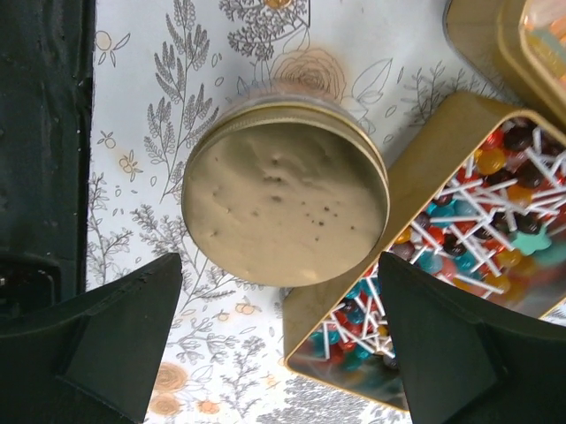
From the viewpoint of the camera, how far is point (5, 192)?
0.21 metres

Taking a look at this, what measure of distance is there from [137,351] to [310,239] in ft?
0.25

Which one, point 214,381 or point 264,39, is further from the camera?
point 214,381

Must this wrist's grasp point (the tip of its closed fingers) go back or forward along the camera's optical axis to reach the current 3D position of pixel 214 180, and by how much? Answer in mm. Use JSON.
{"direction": "back", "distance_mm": 20}

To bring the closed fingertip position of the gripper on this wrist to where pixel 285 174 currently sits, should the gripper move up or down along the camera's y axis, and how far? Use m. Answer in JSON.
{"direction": "up", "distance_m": 0.034}

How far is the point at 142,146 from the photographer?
19.4 cm

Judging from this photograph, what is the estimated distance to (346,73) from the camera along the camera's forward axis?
0.18 meters

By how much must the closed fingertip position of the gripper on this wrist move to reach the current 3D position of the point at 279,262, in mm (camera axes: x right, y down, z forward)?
(-1, 1, 3)

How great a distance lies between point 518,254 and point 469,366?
0.609ft

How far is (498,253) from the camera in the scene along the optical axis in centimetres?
22.2

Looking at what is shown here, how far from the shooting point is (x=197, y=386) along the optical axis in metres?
0.30

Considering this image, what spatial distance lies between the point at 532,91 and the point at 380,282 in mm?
104

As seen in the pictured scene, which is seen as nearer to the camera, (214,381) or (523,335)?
(523,335)

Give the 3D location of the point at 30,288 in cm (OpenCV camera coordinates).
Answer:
(-17.6, 5.0, 23.9)

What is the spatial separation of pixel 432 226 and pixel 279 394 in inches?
8.09

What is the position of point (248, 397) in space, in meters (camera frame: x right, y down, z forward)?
(-0.031, 0.165, 0.312)

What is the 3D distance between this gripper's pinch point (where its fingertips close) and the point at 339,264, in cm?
2.6

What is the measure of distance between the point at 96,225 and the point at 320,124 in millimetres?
169

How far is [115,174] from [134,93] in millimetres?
50

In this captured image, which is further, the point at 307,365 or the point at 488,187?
the point at 307,365

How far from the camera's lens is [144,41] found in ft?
0.55

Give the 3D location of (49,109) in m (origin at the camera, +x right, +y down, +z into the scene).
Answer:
(-0.126, -0.057, 0.185)

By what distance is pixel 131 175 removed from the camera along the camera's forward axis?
0.20m

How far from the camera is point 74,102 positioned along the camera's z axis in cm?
18.3

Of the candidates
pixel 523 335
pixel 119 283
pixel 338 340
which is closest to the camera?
pixel 523 335

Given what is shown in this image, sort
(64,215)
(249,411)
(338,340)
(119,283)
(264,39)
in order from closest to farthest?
(119,283)
(264,39)
(64,215)
(338,340)
(249,411)

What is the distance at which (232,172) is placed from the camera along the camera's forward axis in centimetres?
12.8
